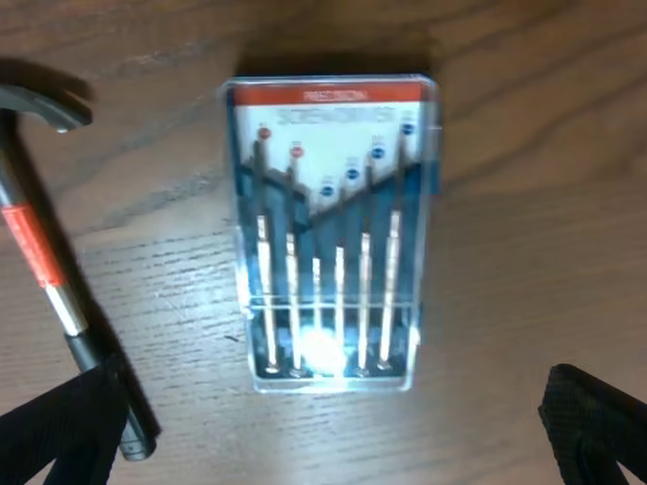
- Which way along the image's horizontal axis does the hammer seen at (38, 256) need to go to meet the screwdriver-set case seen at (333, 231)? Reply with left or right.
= right
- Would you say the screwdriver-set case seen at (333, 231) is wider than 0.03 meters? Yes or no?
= Yes.
